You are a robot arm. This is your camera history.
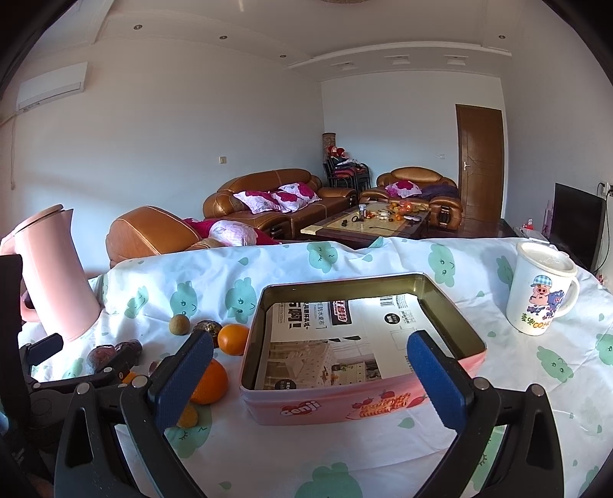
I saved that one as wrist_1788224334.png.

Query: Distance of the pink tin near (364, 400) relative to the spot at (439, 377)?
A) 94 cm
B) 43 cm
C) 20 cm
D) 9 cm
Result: D
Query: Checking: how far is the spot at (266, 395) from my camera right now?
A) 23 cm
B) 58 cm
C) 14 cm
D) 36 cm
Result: C
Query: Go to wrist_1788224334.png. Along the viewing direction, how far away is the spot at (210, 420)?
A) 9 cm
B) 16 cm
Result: B
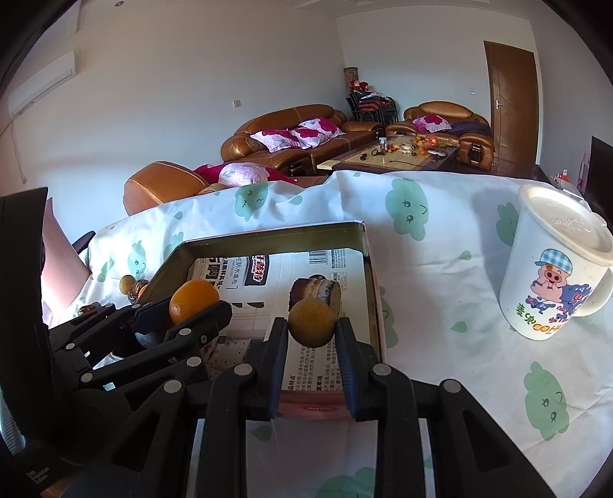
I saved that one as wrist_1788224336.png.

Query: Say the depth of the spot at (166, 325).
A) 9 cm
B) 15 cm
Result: B
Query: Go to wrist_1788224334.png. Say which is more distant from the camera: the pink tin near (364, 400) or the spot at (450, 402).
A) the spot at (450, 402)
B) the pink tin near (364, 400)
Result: B
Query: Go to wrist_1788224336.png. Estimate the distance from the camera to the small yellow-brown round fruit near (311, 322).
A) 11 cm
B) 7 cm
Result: A
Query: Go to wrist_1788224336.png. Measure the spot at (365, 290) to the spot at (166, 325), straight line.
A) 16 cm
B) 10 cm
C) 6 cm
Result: A
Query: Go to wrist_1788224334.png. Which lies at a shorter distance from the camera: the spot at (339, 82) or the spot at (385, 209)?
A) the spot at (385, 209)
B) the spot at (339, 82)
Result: A
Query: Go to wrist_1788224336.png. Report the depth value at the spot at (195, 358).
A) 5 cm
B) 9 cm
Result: B
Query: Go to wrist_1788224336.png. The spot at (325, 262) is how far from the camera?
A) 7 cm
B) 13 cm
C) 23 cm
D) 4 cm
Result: C
